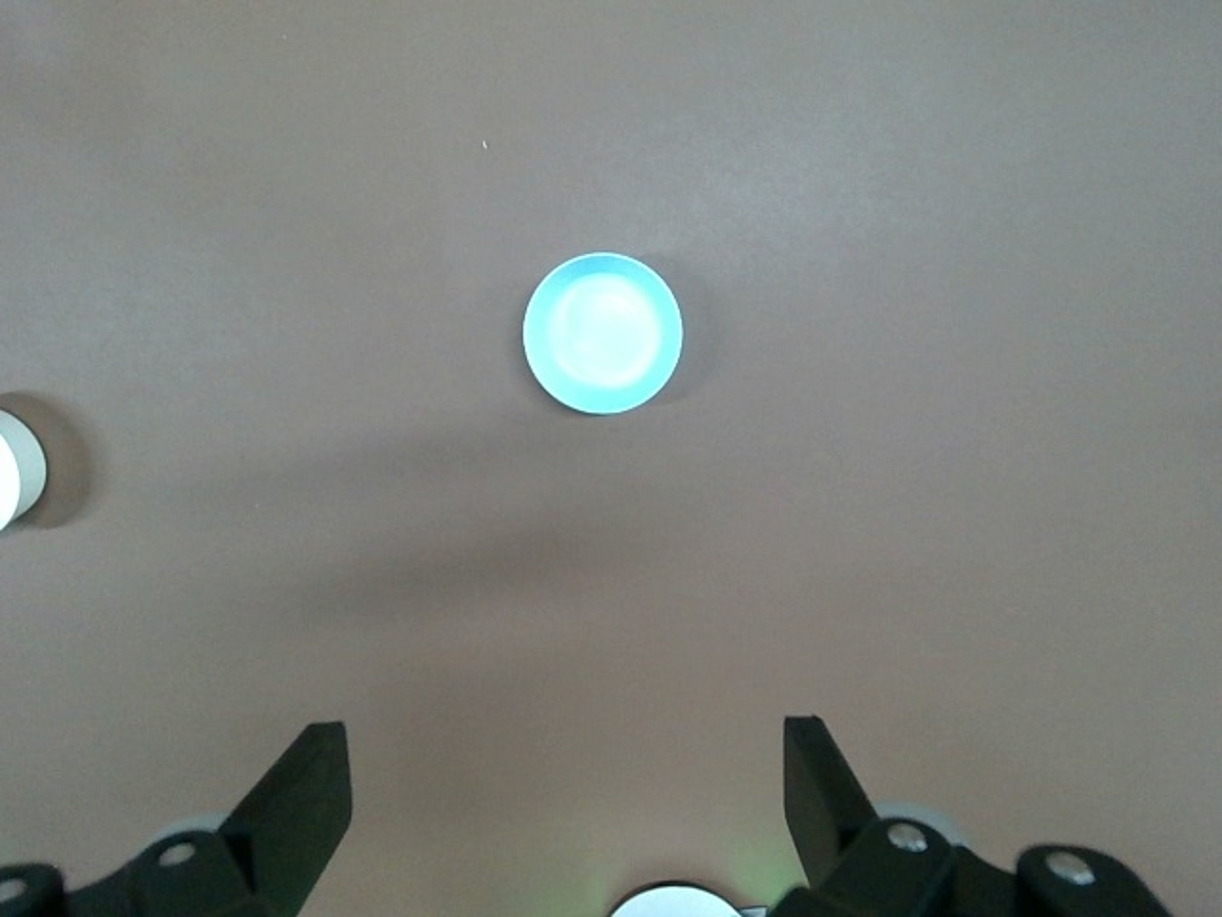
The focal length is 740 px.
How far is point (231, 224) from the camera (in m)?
0.588
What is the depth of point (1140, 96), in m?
0.549
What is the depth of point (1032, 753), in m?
0.664
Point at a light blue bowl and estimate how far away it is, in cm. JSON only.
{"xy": [604, 323], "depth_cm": 58.5}
